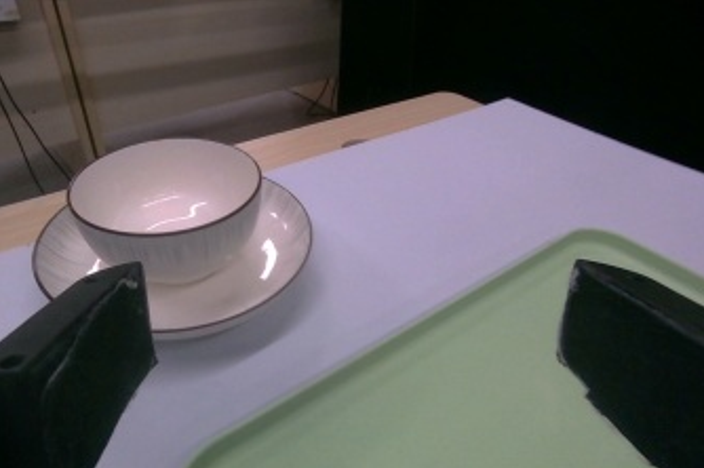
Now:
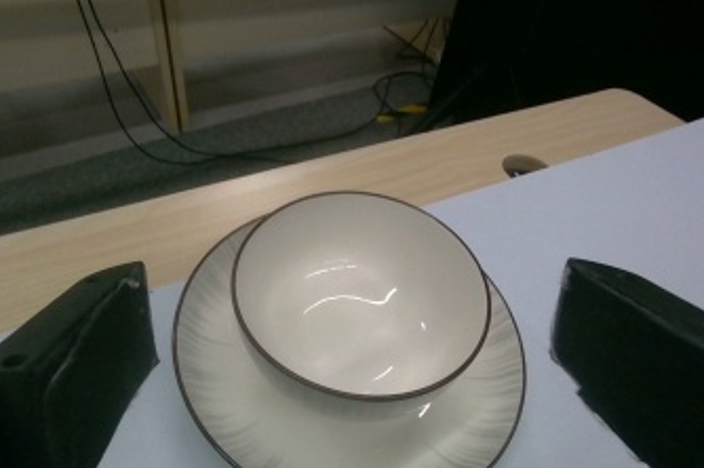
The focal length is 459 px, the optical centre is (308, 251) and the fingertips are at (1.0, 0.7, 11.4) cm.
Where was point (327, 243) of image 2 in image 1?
[150, 179]
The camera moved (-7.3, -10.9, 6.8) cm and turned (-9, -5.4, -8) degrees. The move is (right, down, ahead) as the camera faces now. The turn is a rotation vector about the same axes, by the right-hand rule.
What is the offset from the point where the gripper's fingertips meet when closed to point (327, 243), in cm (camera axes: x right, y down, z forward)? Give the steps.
Match in image 1: (150, 179)
Lens distortion: small
Without the rotation = (150, 179) rotated by (9, 5.4, 8) degrees = (208, 87)
Parallax in y = 87 − 243 = -156 px
Pixels from centre = 87 − 251 = -164 px
Depth = (focal length × move down − pixels from centre × move ahead) / parallax = (459 × (-10.9) − (-164) × 6.8) / (-156) = (-5003.1 − (-1115.2)) / (-156) = -3887.9 / (-156) = 24.9 cm
Right of the camera = (x − centre x) × depth / focal length = (327 − 308) × 24.9 / 459 = 1.0 cm
Down from the camera = (y − centre y) × depth / focal length = (243 − 251) × 24.9 / 459 = -0.4 cm
From the fingertips = (right, down, depth) − fingertips = (1.0, -0.4, 24.9) − (1.0, 0.7, 11.4) = (0.0, -1.1, 13.5) cm
Between the fingers? no
